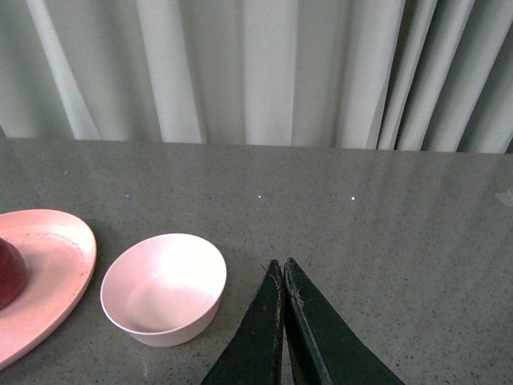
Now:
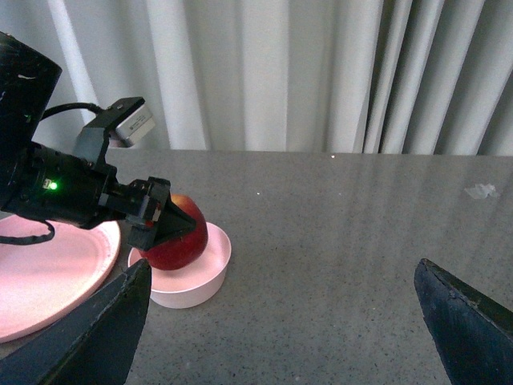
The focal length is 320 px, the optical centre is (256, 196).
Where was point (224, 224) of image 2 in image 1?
[219, 234]
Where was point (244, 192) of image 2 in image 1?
[244, 195]
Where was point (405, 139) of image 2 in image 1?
[425, 135]
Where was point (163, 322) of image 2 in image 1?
[143, 363]
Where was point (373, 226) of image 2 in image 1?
[393, 239]
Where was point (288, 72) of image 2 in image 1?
[296, 57]
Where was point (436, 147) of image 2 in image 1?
[459, 144]
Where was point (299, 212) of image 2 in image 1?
[306, 221]
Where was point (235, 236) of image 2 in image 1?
[232, 250]
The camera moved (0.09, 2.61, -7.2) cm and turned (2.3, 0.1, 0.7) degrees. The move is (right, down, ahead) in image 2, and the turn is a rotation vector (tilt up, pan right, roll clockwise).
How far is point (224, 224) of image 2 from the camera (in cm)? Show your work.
In image 1: (219, 234)
Lens distortion: small
Corrected for the turn = (219, 234) rotated by (-2.3, -0.1, -0.7) degrees = (219, 248)
Parallax in y = 248 - 224 = 24 px
Pixels from centre = 248 - 196 = 52 px
Depth = (focal length * move down - pixels from centre * move ahead) / parallax = (320 * 2.61 - 52 * (-7.2)) / 24 = (835.2 - (-374.4)) / 24 = 1209.6 / 24 = 50.4 cm
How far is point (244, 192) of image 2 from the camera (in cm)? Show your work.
In image 1: (244, 195)
Lens distortion: small
Corrected for the turn = (244, 195) rotated by (-2.3, -0.1, -0.7) degrees = (243, 208)
Parallax in y = 208 - 192 = 16 px
Pixels from centre = 208 - 196 = 12 px
Depth = (focal length * move down - pixels from centre * move ahead) / parallax = (320 * 2.61 - 12 * (-7.2)) / 16 = (835.2 - (-86.4)) / 16 = 921.6 / 16 = 57.6 cm
